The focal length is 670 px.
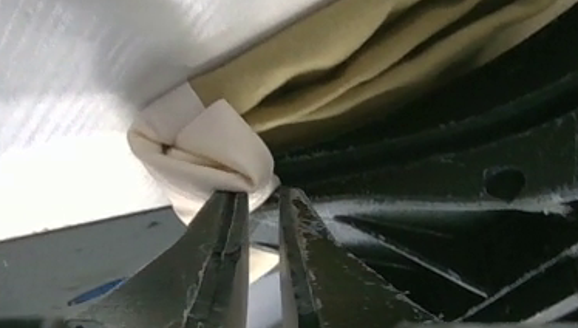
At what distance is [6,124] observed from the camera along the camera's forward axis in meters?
0.133

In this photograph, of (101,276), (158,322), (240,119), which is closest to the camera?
(158,322)

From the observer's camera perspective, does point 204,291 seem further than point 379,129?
No

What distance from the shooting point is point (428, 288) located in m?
0.206

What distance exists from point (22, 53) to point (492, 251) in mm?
136

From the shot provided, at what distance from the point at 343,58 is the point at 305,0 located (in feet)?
0.064

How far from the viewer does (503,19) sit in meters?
0.170

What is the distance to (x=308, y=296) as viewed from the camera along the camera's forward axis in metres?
0.085

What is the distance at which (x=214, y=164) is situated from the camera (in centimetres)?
15.5

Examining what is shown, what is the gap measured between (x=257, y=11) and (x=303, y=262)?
0.231 ft

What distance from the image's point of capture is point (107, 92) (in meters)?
0.142

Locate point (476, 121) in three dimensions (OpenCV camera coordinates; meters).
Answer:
(0.049, -0.011, 0.173)

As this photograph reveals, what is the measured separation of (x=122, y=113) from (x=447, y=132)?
0.084m

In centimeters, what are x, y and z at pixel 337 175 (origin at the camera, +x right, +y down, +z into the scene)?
(1.4, 0.3, 18.3)

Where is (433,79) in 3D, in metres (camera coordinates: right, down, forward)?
(0.040, -0.024, 0.181)

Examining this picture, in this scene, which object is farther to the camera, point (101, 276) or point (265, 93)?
point (101, 276)

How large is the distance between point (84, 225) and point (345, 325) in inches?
6.09

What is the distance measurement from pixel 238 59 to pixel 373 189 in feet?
0.165

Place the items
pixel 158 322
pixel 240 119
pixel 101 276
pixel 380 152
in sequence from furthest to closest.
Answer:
pixel 101 276 → pixel 380 152 → pixel 240 119 → pixel 158 322

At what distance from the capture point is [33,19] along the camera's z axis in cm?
10.9

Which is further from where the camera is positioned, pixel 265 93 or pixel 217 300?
pixel 265 93

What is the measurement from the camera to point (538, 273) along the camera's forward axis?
0.180m

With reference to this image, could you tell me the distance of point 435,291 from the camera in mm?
206
